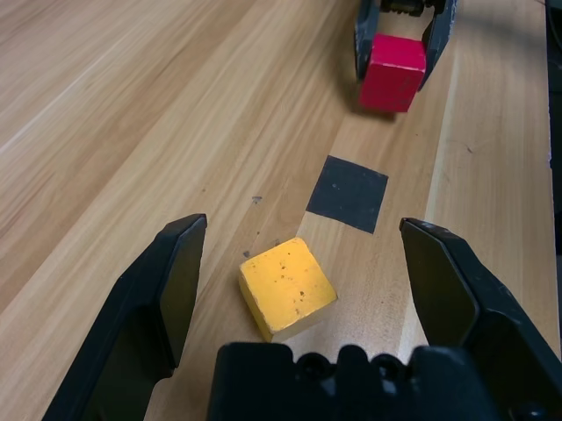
**Question:** From this camera angle, which side of the red block at x=397, y=65 should you search to find the yellow block at x=287, y=291: left or right?
**Answer:** left

**Question:** Camera's view: is rightward or leftward the way to push the red block at x=397, y=65 so it ends up touching the yellow block at x=287, y=291?
**Answer:** leftward

**Question:** Should the photographer's focus distance for the red block at x=397, y=65 be set farther or nearer compared with that for the yellow block at x=287, y=291?
**Answer:** farther

